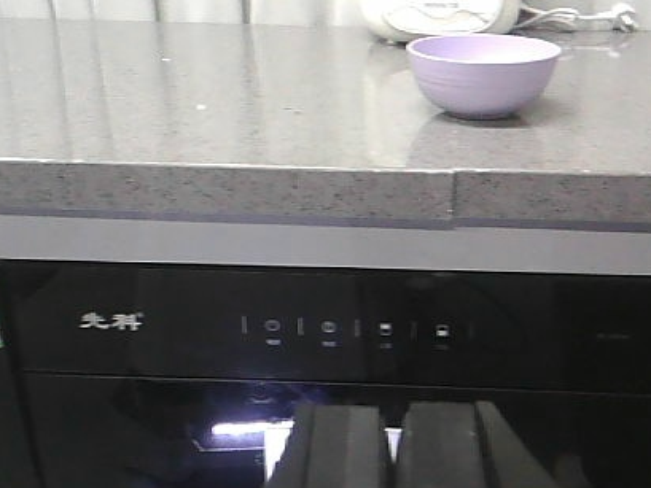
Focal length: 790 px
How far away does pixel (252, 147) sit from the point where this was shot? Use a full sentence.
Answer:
Along the camera's viewing axis, pixel (252, 147) is 0.633 metres out.
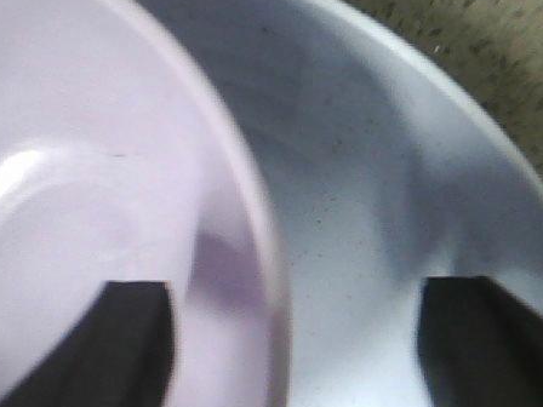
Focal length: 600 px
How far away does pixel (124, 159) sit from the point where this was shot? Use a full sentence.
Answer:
Along the camera's viewing axis, pixel (124, 159) is 0.152 metres out.
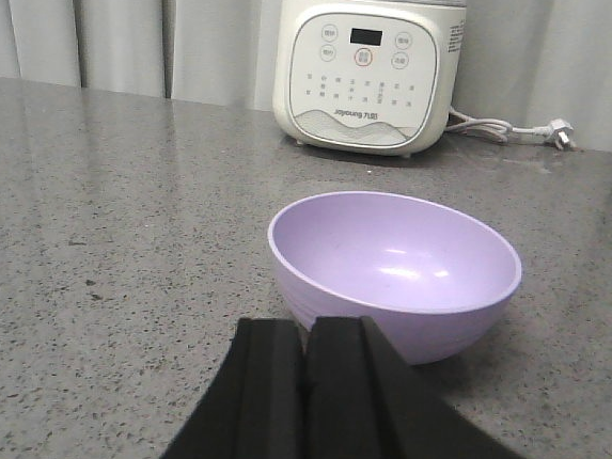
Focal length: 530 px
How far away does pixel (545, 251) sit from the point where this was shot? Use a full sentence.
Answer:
Along the camera's viewing axis, pixel (545, 251) is 0.423 metres out.
